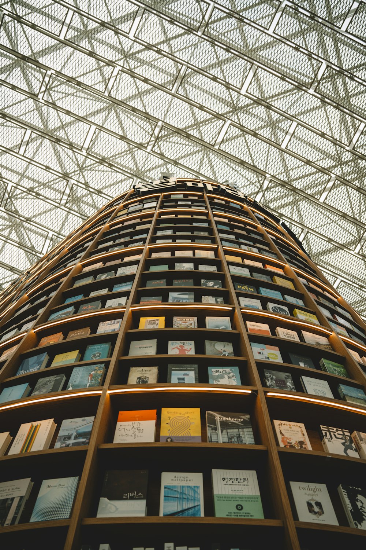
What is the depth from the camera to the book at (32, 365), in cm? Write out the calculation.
Edges: (18, 368), (48, 359)
Physical size across the view ~ 29.8 cm
Size in pixels = sqrt((48 - 18)**2 + (368 - 359)**2) = 31 px
Focal length ~ 410 px
Distance from the camera = focal length * physical size / size in pixels = 410 * 29.8 / 31 = 394.1 cm
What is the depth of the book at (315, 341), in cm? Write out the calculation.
Edges: (302, 336), (330, 344)
Physical size across the view ~ 30.7 cm
Size in pixels = sqrt((330 - 302)**2 + (344 - 336)**2) = 29 px
Distance from the camera = focal length * physical size / size in pixels = 410 * 30.7 / 29 = 434.0 cm
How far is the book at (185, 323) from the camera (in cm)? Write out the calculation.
Edges: (172, 322), (197, 322)
Physical size across the view ~ 24.9 cm
Size in pixels = 197 - 172 = 25 px
Distance from the camera = focal length * physical size / size in pixels = 410 * 24.9 / 25 = 408.4 cm
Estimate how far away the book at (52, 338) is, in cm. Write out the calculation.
Edges: (38, 344), (63, 336)
Physical size across the view ~ 27.2 cm
Size in pixels = sqrt((63 - 38)**2 + (344 - 336)**2) = 26 px
Distance from the camera = focal length * physical size / size in pixels = 410 * 27.2 / 26 = 428.9 cm
